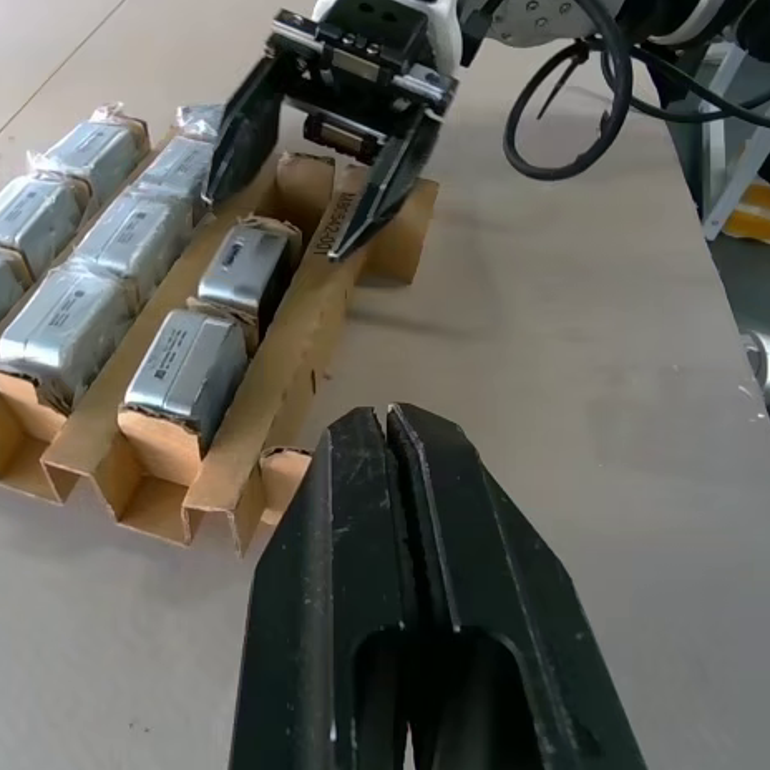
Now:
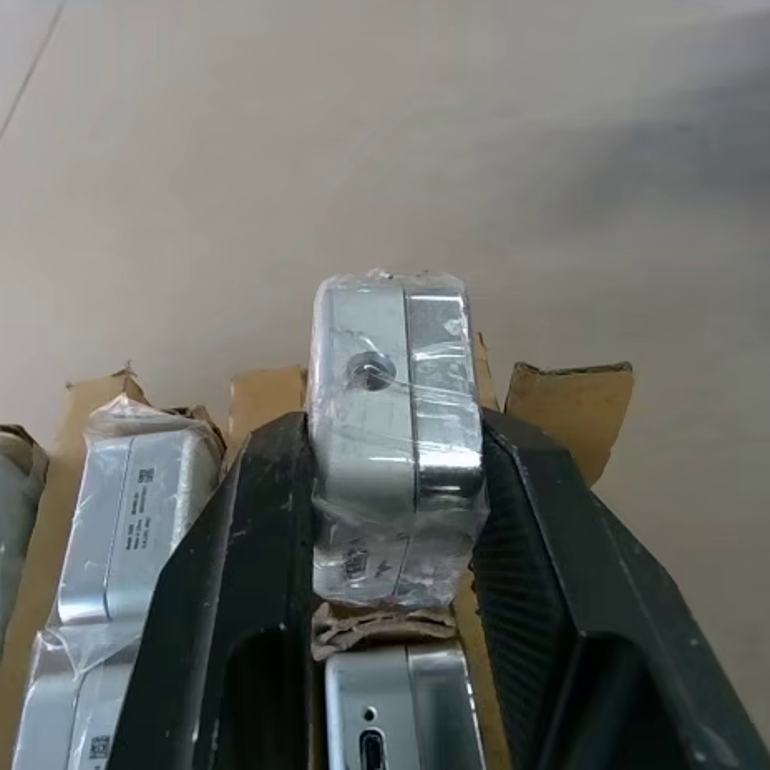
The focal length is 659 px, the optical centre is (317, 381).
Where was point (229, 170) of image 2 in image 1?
hidden
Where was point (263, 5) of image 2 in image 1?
out of view
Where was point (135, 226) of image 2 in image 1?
[192, 75]
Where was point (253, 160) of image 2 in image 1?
hidden
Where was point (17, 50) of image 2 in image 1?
out of view
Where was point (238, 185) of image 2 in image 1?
hidden
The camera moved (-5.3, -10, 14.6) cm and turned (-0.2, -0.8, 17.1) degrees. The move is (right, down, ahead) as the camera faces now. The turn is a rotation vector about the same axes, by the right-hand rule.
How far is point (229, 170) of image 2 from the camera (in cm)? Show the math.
Same point in image 1: hidden, so can't triangulate
Estimated depth ≈ 26.9 cm
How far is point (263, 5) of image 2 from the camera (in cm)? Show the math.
Same point in image 1: out of view, so can't triangulate
Estimated depth ≈ 36.2 cm
